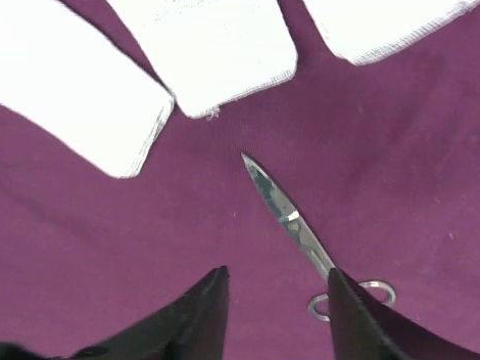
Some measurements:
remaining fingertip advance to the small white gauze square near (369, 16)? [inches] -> 1.8 inches.
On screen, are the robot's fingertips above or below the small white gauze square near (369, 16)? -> Below.
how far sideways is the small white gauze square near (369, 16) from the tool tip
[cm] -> Right: 2.9 centimetres.
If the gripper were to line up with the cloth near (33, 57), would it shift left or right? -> Left.
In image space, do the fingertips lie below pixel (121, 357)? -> No.
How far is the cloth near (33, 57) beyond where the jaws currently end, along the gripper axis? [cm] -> 5.0 centimetres.
